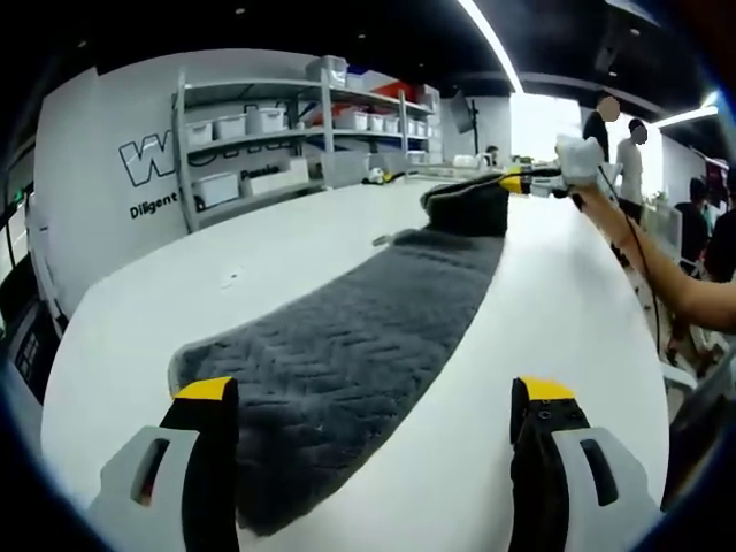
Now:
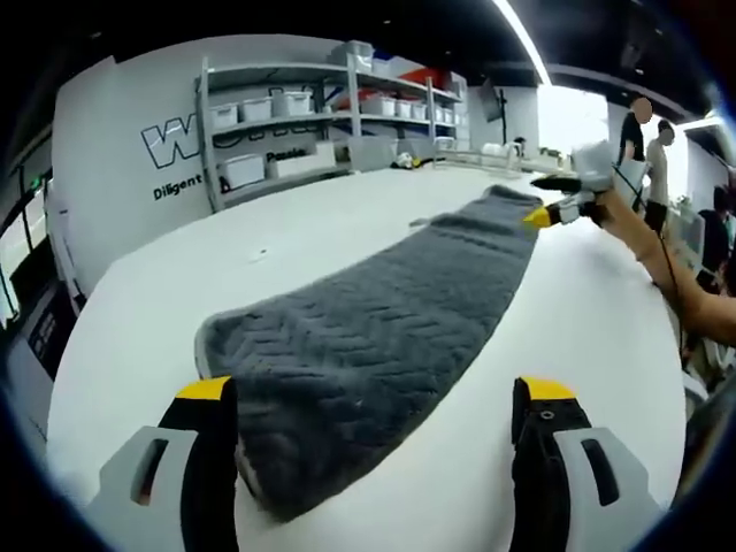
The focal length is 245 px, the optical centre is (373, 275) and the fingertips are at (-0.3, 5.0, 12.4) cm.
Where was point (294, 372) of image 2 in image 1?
[260, 399]
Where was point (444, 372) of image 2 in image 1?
[402, 395]
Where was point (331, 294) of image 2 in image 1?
[295, 321]
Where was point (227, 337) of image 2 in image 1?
[197, 367]
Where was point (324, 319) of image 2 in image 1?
[288, 346]
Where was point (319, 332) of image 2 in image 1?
[283, 360]
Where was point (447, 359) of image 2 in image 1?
[407, 382]
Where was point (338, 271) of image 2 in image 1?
[302, 297]
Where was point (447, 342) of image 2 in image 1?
[407, 364]
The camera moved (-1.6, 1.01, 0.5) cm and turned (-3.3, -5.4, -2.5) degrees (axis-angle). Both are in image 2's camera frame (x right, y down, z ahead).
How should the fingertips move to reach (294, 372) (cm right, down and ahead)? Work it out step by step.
Match in image 1: (260, 399)
Lens distortion: too large to triangulate
Depth ≈ 15.5 cm
Right of the camera ≈ -5.4 cm
Down from the camera ≈ 6.7 cm
Offset = (right, down, depth) - fingertips = (-5.4, 6.7, 15.5) - (-0.3, 5.0, 12.4) = (-5.1, 1.7, 3.1) cm
Would the fingertips close on that exact spot? no
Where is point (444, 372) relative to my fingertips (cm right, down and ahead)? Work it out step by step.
Match in image 1: (402, 395)
Lens distortion: too large to triangulate
Depth ≈ 15.2 cm
Right of the camera ≈ 4.8 cm
Down from the camera ≈ 6.5 cm
Offset = (right, down, depth) - fingertips = (4.8, 6.5, 15.2) - (-0.3, 5.0, 12.4) = (5.1, 1.5, 2.8) cm
Would the fingertips close on that exact spot? no
